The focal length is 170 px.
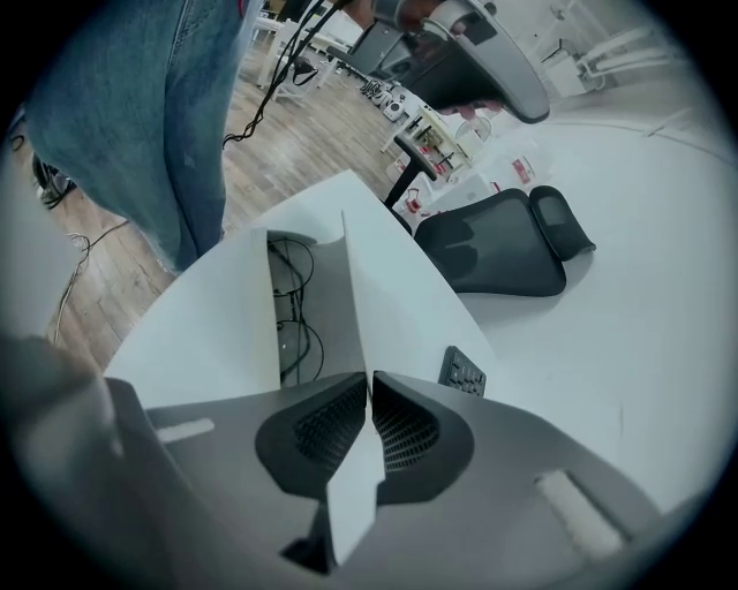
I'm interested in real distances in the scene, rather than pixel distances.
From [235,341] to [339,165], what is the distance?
1657 millimetres

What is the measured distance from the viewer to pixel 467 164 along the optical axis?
1645 mm

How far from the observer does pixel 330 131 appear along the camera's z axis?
55.11 inches

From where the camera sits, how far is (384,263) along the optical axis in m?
0.232

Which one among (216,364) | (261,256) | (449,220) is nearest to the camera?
(216,364)

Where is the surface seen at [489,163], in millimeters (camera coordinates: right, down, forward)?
(823, -870, 895)

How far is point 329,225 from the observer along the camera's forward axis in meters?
0.195

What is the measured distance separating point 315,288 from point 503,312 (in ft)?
2.053

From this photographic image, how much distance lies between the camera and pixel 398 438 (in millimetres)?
76

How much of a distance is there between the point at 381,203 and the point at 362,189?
3.7 centimetres

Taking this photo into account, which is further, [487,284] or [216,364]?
[487,284]

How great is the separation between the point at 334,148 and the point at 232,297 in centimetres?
183.9

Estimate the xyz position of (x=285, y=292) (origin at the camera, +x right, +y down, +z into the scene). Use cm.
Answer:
(-7.6, 0.2, 14.8)

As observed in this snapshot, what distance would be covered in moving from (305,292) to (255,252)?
0.057m

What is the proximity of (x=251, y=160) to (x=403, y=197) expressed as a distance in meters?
1.018

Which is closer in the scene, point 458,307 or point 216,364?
point 216,364

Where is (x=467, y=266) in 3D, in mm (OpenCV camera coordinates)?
(361, -85, 589)

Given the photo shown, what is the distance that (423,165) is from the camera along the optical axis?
23.23 inches

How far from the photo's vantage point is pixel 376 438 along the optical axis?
0.526ft

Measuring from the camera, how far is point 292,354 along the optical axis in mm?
139

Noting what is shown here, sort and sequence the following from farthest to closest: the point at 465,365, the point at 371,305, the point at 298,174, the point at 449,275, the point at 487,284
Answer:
the point at 298,174 > the point at 449,275 > the point at 487,284 > the point at 465,365 > the point at 371,305

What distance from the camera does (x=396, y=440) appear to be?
3.08 inches

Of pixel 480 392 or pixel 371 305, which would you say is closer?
pixel 371 305
